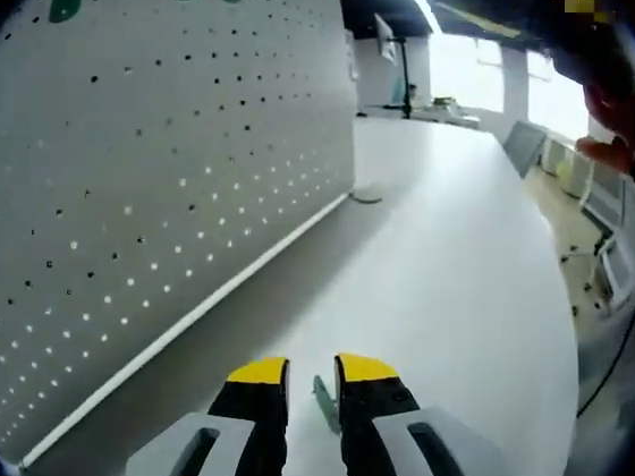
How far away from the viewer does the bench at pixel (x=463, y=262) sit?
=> 245 millimetres, roughly.
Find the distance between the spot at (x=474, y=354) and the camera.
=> Around 150 millimetres.
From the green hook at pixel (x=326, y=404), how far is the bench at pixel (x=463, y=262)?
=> Straight line: 216 millimetres.
